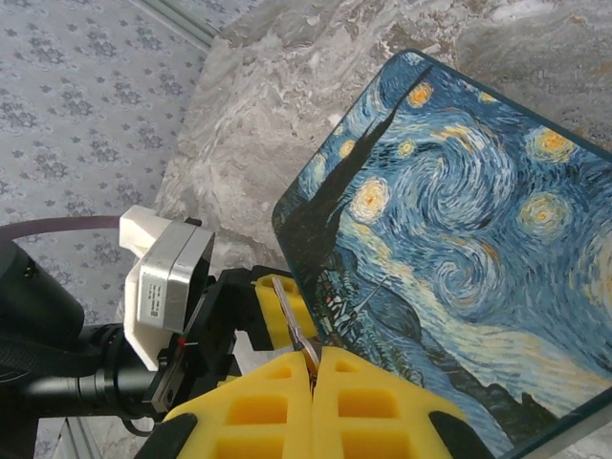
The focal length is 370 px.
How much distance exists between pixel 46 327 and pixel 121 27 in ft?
2.20

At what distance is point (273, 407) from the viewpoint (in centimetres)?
7.2

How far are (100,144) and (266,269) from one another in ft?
1.84

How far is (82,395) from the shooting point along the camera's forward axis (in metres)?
0.21

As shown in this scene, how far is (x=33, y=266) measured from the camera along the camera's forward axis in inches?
7.64

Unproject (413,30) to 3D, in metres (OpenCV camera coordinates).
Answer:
(0.088, -0.166, 0.308)

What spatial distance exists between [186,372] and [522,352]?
166mm

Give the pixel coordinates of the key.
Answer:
(292, 320)

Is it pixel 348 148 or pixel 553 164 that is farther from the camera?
pixel 348 148

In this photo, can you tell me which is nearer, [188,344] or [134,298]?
[134,298]

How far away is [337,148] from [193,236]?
9.2 cm

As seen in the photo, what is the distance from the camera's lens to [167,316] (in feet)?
0.58

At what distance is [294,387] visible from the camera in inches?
2.87

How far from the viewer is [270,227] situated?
37.3 centimetres

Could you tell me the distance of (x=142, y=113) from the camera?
708 mm

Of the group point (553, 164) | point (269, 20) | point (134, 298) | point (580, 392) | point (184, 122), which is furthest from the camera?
point (184, 122)

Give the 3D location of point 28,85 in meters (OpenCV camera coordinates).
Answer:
(-0.449, -0.233, 0.595)

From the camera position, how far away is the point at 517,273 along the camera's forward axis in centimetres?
12.1
